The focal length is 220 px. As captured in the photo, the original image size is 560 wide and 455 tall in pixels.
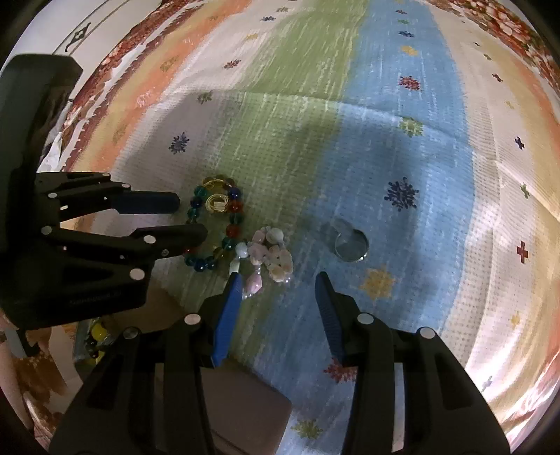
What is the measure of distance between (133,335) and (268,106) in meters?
0.18

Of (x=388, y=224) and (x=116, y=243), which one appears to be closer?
(x=116, y=243)

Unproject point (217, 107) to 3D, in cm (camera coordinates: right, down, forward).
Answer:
(-5.8, -11.2, 17.4)

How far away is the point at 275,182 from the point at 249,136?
48 millimetres

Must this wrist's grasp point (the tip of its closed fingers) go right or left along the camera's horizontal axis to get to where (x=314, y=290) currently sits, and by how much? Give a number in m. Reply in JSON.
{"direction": "right", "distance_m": 0.020}

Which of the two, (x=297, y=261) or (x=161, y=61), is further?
(x=161, y=61)

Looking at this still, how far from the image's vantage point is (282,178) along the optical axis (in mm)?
147

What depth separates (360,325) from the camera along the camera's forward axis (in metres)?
0.07

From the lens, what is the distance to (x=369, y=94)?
0.468 ft

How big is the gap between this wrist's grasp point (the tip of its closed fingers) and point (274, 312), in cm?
1.9

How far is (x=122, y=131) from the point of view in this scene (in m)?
0.21

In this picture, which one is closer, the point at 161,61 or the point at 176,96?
the point at 176,96

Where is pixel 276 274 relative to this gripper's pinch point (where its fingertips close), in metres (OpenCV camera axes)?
(-0.003, -0.006, 0.004)

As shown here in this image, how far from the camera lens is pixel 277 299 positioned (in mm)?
131

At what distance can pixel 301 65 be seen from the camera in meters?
0.16

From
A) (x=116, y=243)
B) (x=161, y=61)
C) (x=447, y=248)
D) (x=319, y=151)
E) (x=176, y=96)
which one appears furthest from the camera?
(x=161, y=61)

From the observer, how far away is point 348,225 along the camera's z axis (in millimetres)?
130

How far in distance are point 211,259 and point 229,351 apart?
6.7 centimetres

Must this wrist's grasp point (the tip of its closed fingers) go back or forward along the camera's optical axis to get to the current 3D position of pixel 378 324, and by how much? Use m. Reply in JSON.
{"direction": "back", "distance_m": 0.059}

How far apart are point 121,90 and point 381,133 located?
0.43 metres

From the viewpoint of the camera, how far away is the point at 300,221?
0.14 metres

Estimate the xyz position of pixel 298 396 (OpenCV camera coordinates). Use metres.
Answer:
(0.012, 0.115, 0.111)

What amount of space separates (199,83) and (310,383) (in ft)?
0.97

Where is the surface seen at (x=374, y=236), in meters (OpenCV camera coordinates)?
(0.059, 0.006, 0.124)

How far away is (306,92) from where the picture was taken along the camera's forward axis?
156 millimetres

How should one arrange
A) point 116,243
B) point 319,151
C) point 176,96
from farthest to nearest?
point 176,96, point 319,151, point 116,243

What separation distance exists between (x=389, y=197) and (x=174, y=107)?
0.743 feet
